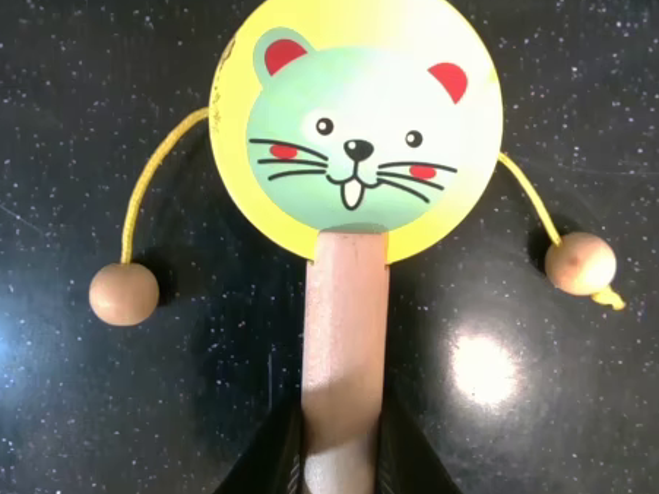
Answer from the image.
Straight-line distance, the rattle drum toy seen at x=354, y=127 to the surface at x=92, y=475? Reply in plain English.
approx 3.5 inches
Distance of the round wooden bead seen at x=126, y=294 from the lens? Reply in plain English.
It's 3.4 inches away.
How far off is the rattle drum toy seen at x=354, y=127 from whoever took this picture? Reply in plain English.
The camera is 2.9 inches from the rattle drum toy seen at x=354, y=127.
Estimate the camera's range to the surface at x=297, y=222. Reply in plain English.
Roughly 3.0 inches.
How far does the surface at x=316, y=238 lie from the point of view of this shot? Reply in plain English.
It's about 3.1 inches away.
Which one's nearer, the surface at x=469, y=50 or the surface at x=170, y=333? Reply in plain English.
The surface at x=469, y=50 is closer to the camera.
